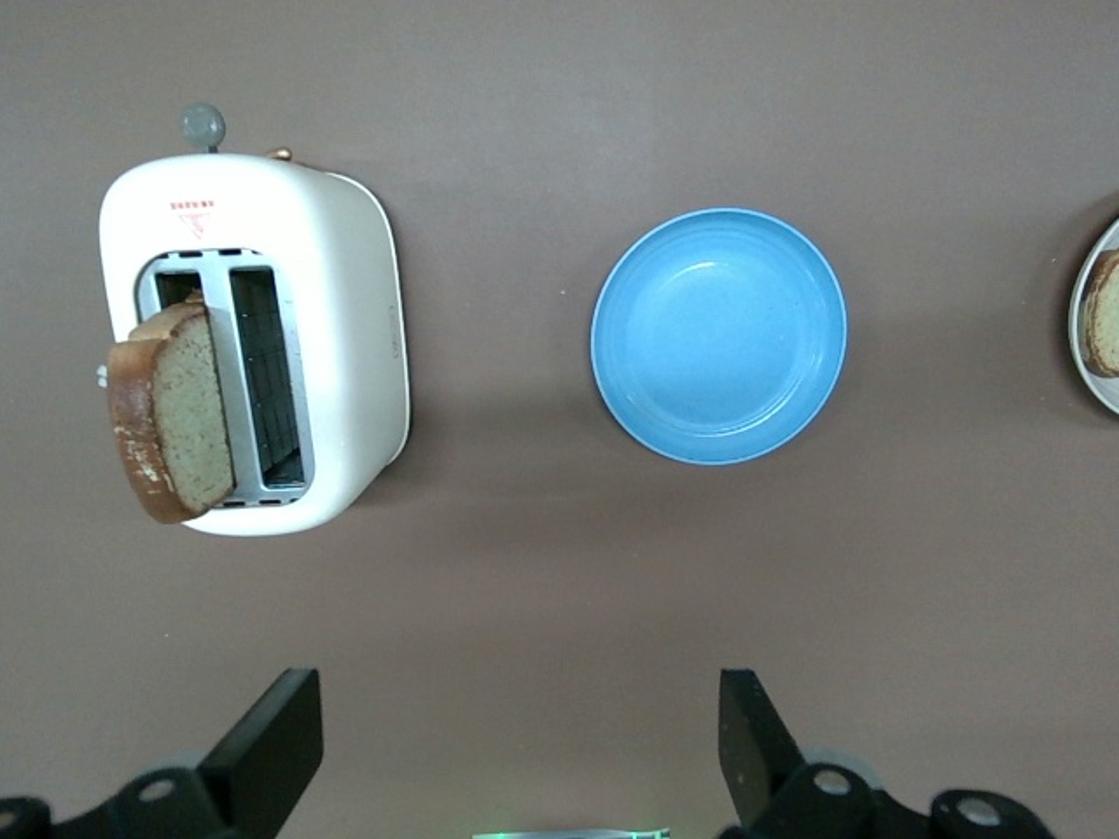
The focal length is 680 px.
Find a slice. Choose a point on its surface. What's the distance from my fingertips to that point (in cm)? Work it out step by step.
Where the fingertips would meet: at (522, 683), depth ≈ 16.4 cm
Slice: at (165, 394), depth ≈ 33.0 cm
Ahead = object depth − fingertip depth = 33.0 − 16.4 = 16.6 cm
Right of the fingertips ≈ -18.6 cm
Down from the fingertips ≈ -7.8 cm
Straight-line distance = √(ahead² + right² + down²) = √(16.6² + (-18.6)² + (-7.8)²) = 26.1 cm
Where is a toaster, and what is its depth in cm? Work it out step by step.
Position in the image: (282, 243)
Edges: (237, 154), (280, 532)
Span in pixels = √((280 − 237)² + (532 − 154)²) = 380 px
Actual span ≈ 21.6 cm
Depth = focal length × actual span / span in pixels = 680 × 21.6 / 380 = 38.7 cm
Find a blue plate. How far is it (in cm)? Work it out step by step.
Position in the image: (721, 315)
Edges: (718, 208), (718, 464)
Span in pixels = 464 − 208 = 256 px
Actual span ≈ 19.9 cm
Depth = focal length × actual span / span in pixels = 680 × 19.9 / 256 = 52.9 cm
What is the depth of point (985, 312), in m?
0.541
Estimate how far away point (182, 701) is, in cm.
62.1
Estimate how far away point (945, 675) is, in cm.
62.3
